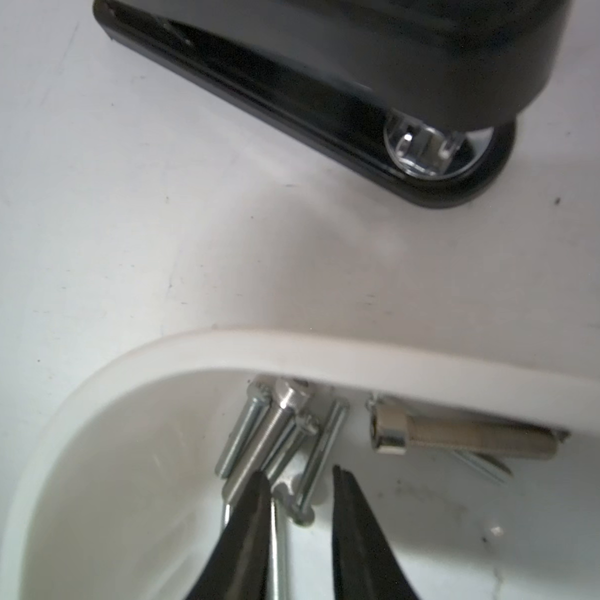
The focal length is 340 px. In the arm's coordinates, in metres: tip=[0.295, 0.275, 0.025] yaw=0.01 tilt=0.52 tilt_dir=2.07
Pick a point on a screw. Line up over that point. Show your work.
Screw: at (259, 394)
Spot straight below the gripper: (304, 467)
Error right in the picture: about -0.015 m
Error up in the picture: about 0.022 m
Picture right, in the arm's axes = (cos(yaw), sin(yaw)) = (cos(0.01), sin(0.01)) = (1.000, 0.010)
Picture up, in the arm's axes = (-sin(yaw), cos(yaw)) = (-0.010, 1.000)
Move = error right * picture right + error up * picture up = -0.015 * (1.000, 0.010) + 0.022 * (-0.010, 1.000) = (-0.015, 0.022) m
New position = tip + move = (0.295, 0.275) + (-0.015, 0.022) = (0.280, 0.297) m
Distance to move = sqrt((-0.015)^2 + 0.022^2) = 0.027 m
Already lined up (within 0.02 m)? 0.027 >= 0.02, so no
